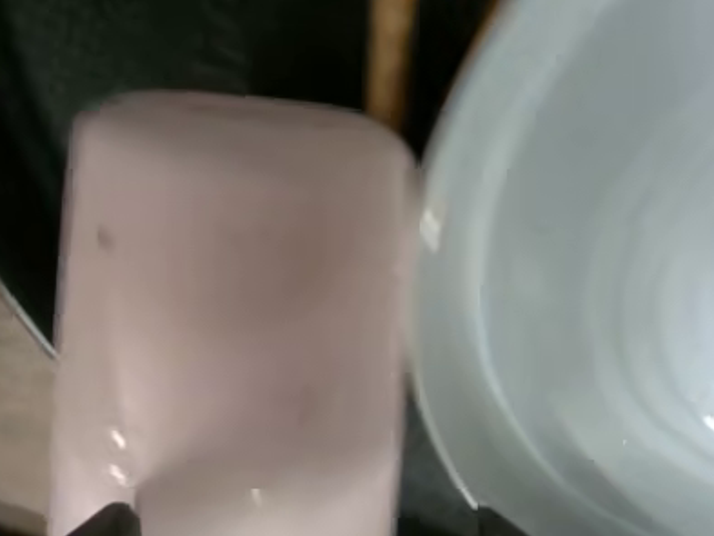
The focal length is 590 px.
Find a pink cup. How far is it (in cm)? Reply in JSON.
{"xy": [231, 340], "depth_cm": 9.2}
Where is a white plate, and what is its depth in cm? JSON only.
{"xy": [667, 322], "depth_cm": 12.5}
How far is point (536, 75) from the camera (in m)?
0.110
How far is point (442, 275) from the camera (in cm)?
12.4
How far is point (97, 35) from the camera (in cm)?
13.5
